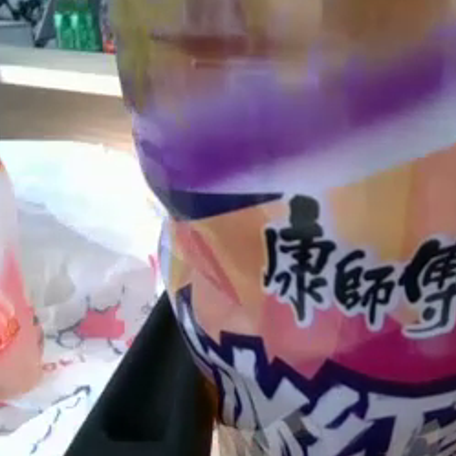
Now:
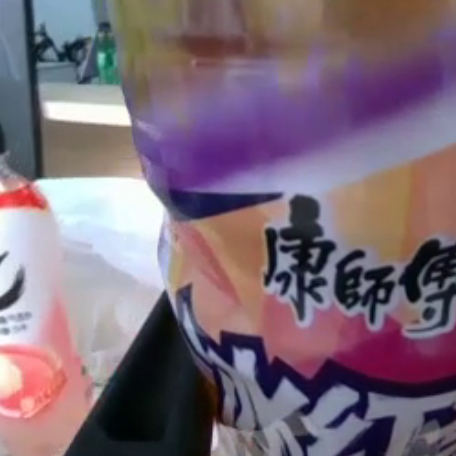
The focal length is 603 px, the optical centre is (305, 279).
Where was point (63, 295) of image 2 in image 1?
[17, 250]
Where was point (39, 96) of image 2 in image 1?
out of view
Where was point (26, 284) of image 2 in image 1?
out of view
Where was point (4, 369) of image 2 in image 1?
out of view
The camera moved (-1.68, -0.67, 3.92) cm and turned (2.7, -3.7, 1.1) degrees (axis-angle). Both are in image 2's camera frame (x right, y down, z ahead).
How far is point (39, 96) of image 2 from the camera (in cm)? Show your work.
In image 1: out of view, so can't triangulate
Depth by eye ≈ 60.6 cm
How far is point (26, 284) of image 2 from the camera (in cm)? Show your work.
In image 1: out of view, so can't triangulate
Depth by eye ≈ 32.9 cm
